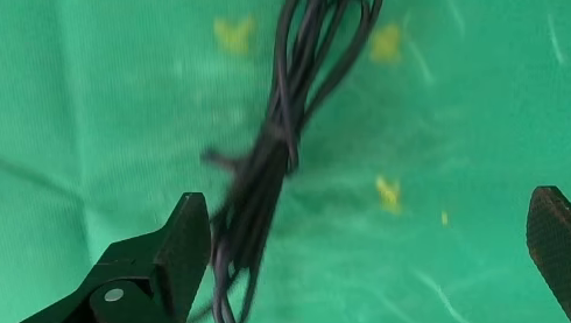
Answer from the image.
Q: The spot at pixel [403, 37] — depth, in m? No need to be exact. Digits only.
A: 0.19
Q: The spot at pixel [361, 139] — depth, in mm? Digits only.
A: 198
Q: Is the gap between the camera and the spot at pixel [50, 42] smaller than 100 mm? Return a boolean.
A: false
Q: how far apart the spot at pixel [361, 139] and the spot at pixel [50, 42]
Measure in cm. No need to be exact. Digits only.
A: 11
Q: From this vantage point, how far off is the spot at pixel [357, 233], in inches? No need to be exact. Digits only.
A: 8
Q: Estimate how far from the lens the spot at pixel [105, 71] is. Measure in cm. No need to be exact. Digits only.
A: 18
